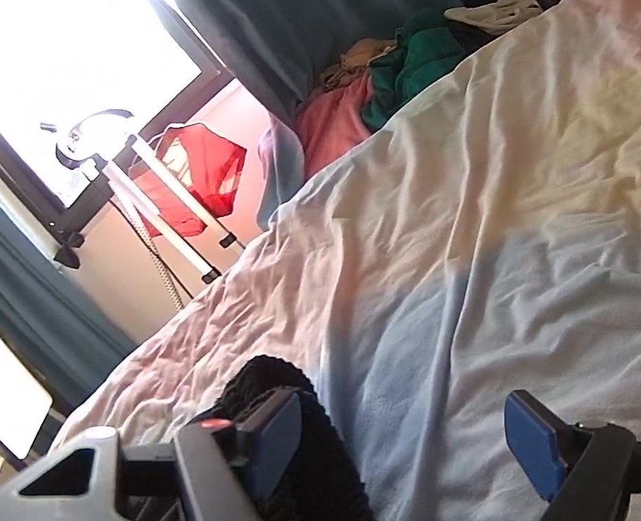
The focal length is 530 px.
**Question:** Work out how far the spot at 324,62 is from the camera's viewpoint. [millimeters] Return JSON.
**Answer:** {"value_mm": 1606}

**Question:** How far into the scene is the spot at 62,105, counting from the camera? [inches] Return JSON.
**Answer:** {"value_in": 72}

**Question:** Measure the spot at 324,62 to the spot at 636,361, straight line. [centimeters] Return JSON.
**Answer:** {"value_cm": 154}

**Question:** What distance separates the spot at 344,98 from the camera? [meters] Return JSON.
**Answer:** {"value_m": 1.46}

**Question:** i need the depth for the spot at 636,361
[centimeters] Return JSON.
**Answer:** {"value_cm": 23}

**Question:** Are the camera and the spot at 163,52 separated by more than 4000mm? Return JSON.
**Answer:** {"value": false}

